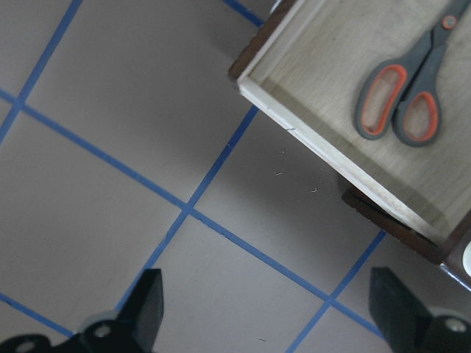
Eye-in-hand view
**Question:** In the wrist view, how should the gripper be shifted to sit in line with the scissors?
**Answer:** right 12.9 cm / up 11.6 cm

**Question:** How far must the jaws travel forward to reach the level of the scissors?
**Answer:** 15.1 cm

